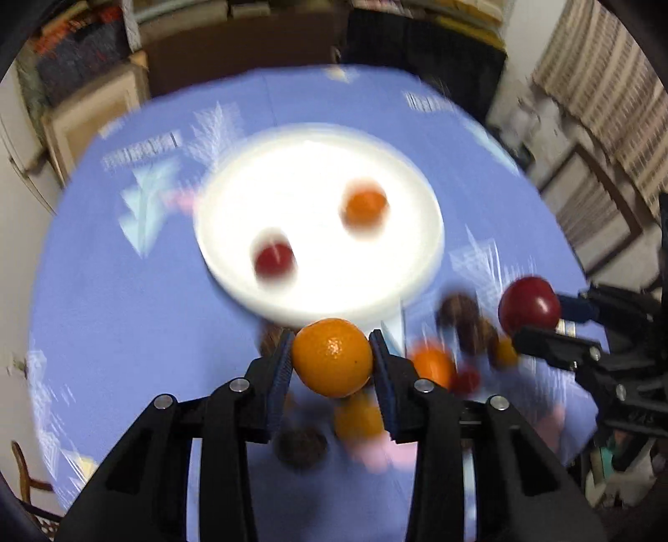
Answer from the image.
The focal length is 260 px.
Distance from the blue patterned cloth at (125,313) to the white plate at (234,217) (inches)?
It comes to 6.3 in.
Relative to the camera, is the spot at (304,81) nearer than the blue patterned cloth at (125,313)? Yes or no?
No
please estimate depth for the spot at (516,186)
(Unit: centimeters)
34.7 cm from the camera.
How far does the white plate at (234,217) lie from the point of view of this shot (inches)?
It's about 10.0 in away.
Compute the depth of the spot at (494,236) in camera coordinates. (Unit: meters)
Looks like 0.293 m.
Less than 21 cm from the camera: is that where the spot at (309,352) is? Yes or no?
Yes
